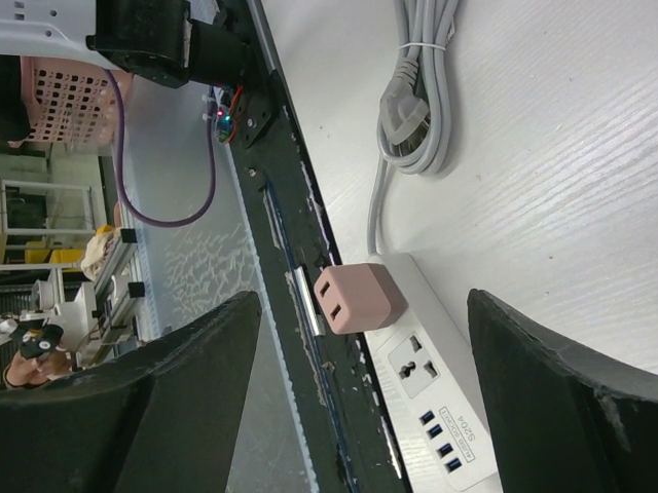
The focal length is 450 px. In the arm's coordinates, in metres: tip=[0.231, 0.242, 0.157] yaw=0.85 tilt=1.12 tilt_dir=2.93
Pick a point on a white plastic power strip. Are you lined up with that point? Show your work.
White plastic power strip: pixel (421, 349)
Going straight down, the gripper lands at: (552, 280)
Gap right in the image ≈ -0.073 m
Gap up in the image ≈ -0.047 m
Image right, in the arm's axes = (cos(yaw), sin(yaw)) = (cos(0.85), sin(0.85)) = (0.660, 0.751)
Image up, in the arm's axes = (-sin(yaw), cos(yaw)) = (-0.751, 0.660)
Move = gap right × image right + gap up × image up = -0.073 × (0.660, 0.751) + (-0.047) × (-0.751, 0.660) = (-0.013, -0.086) m
New position = tip + move = (0.231, 0.242) + (-0.013, -0.086) = (0.218, 0.156) m
Length of the move = √((-0.013)² + (-0.086)²) = 0.087 m
Lined up (within 0.02 m)? 0.087 ≥ 0.02, so no
